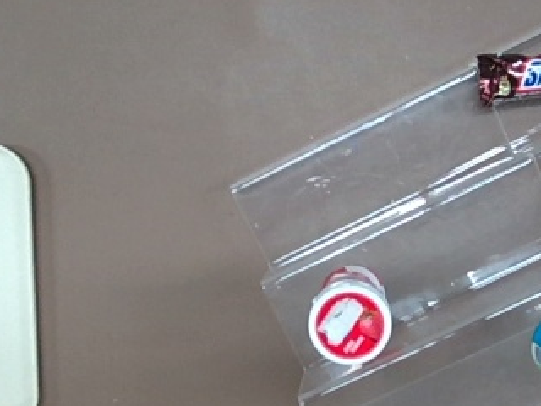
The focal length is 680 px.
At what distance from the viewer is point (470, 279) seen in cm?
56.1

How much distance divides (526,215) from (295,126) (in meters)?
0.21

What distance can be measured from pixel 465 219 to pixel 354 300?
20.2 centimetres

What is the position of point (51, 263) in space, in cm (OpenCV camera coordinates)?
(-18.9, 5.4, 62.0)

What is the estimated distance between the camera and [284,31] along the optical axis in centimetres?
57.0

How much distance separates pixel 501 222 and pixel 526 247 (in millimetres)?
31

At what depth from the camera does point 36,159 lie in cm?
61.4

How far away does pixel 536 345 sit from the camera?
1.281 feet

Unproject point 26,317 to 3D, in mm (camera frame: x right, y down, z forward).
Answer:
(-213, 102, 626)

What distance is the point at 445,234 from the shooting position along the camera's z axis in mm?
562

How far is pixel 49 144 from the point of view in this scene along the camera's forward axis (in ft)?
2.00

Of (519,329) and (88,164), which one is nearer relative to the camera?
(519,329)

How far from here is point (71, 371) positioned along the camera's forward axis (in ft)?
2.06

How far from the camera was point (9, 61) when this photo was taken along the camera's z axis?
61.0 cm

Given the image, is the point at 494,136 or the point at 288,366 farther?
the point at 288,366

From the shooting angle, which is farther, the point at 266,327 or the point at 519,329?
the point at 266,327

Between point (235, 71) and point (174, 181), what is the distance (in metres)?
0.11

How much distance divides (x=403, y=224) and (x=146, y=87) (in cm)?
24.3

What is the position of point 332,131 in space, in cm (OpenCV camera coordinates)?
(5.2, -6.0, 56.7)

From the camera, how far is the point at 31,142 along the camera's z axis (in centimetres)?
61.4

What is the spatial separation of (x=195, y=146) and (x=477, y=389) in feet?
1.02
